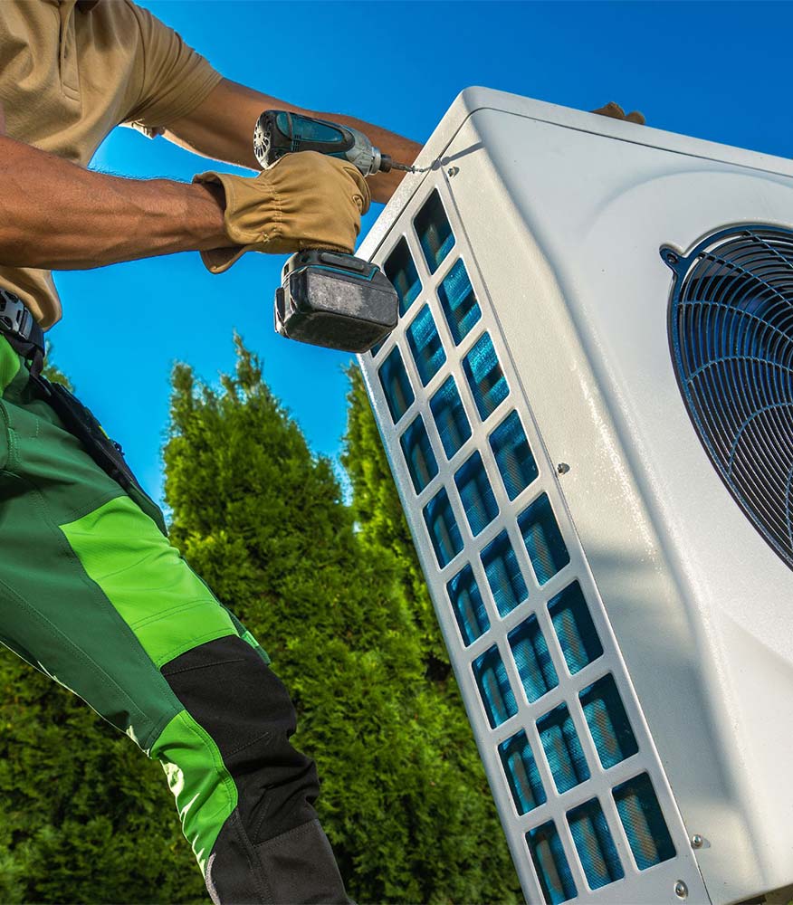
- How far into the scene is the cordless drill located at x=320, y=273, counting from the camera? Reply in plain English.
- That's 1.27 m.
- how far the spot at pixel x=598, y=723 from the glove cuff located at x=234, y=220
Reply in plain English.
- Approximately 0.58 m.
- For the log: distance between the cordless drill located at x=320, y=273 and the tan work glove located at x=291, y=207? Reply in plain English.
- That's roughly 0.07 m.
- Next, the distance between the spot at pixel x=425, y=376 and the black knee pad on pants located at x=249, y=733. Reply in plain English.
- approx 0.52 m
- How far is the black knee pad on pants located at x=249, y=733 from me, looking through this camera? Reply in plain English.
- Around 1.16 m.
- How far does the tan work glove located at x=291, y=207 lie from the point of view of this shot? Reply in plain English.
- I'd say 1.29 m.
